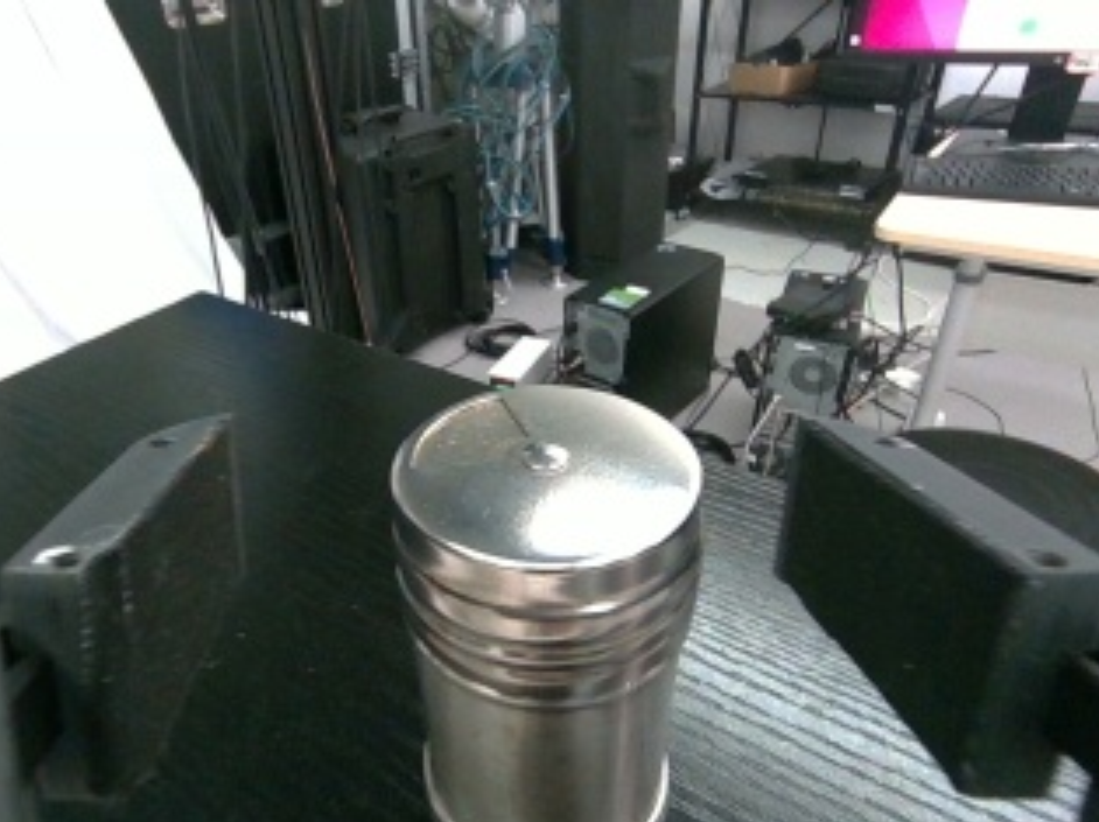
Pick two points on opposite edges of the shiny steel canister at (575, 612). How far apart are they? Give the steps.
Real size ≈ 3.6 cm
Edge pixels: (407, 612), (691, 612)
Size in the image = 691 − 407 = 284 px
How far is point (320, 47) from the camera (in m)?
1.21
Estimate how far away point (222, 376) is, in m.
0.29
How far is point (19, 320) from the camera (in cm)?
165.6
